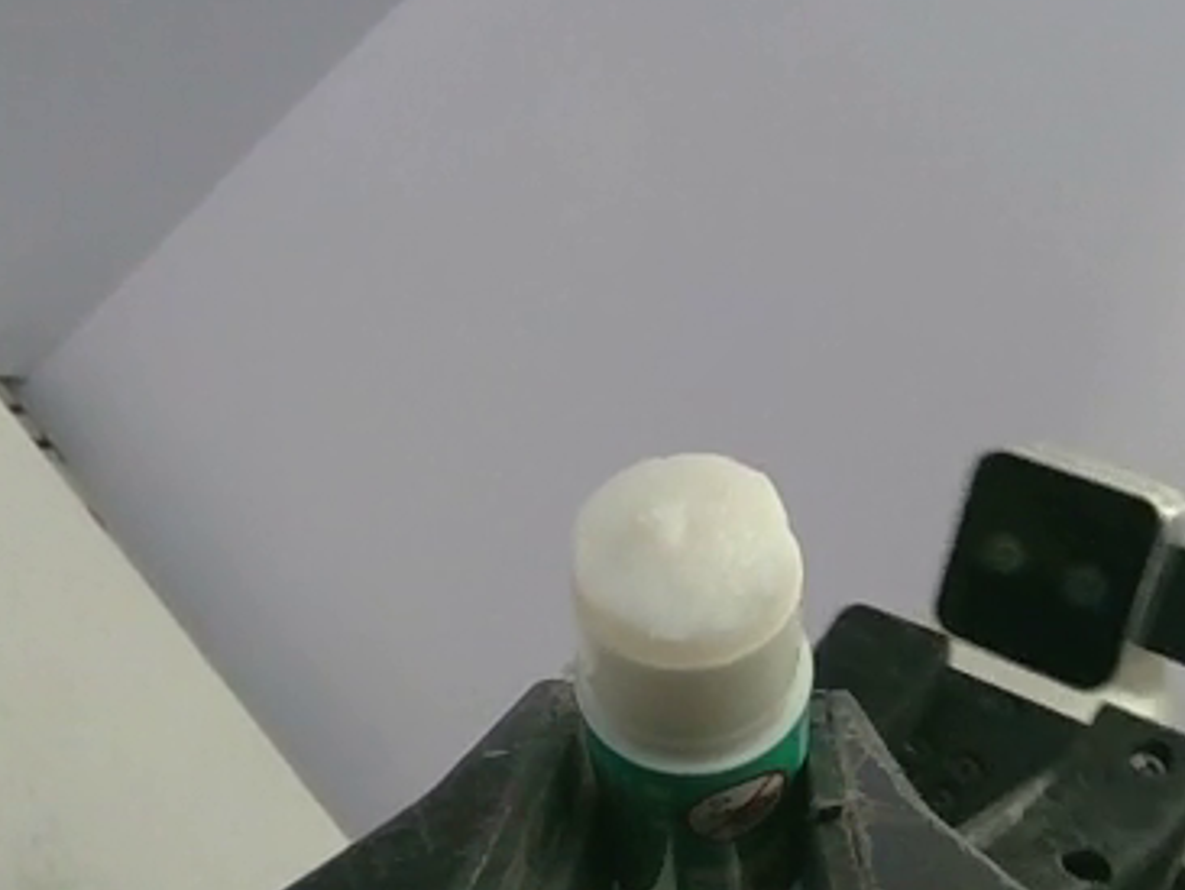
Please report the distance between the lens and the glue tube. (in cm) Roughly is fine.

Approximately 10cm.

Quick one: is the small white cap at (684, 542) under 3cm wide?

Yes.

How far into the scene is the small white cap at (684, 542), counting from the camera (cm)? Roughly is fine.

Approximately 10cm.

